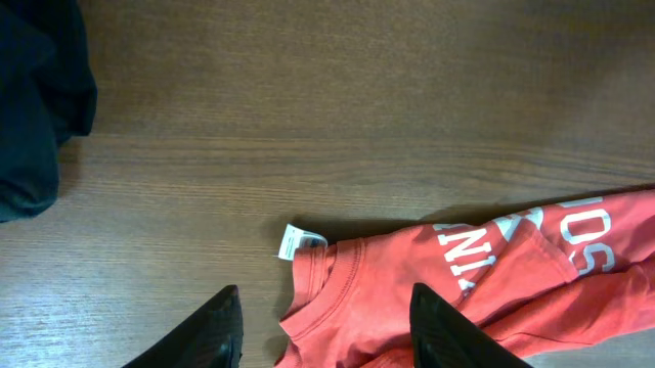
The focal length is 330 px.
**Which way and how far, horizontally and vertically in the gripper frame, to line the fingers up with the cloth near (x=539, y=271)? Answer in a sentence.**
It's 186mm right and 124mm down in the gripper's frame.

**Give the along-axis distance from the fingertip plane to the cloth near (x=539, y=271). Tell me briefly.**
156mm from the fingertips.

